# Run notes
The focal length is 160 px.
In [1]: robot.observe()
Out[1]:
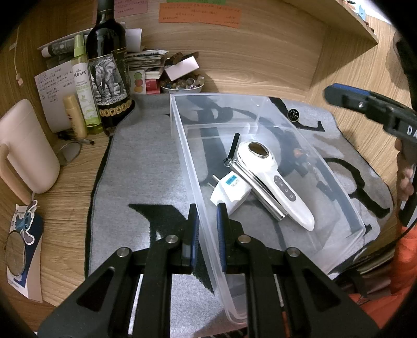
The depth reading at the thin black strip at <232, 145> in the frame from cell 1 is 25.5 cm.
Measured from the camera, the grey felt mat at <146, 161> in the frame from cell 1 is 22.4 cm away.
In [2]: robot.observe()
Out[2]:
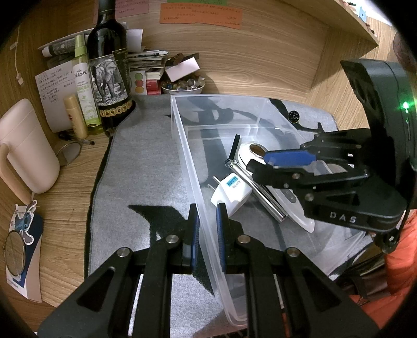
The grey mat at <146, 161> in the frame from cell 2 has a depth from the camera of 22.5 cm.
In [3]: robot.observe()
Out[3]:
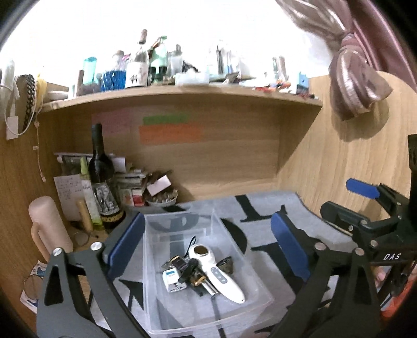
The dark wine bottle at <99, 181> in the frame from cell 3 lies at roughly 31.2 cm from the camera.
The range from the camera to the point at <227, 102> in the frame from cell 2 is 23.5 cm.
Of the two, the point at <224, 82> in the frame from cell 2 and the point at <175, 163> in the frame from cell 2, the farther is the point at <224, 82> in the frame from cell 2.
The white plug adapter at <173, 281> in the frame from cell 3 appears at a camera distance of 20.7 cm.
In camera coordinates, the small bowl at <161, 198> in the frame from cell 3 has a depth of 46.5 cm.
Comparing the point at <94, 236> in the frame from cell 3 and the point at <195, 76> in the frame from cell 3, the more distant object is the point at <94, 236> in the frame from cell 3.
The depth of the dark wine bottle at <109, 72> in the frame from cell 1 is 17.7 cm.
